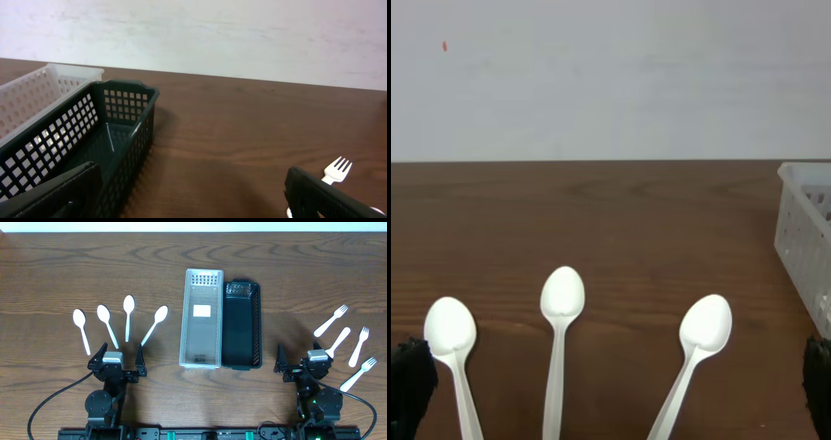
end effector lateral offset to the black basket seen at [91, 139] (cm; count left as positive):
18.1
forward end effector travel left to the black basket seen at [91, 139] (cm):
22.0
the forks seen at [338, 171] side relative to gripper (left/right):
right
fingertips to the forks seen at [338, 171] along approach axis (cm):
17.1
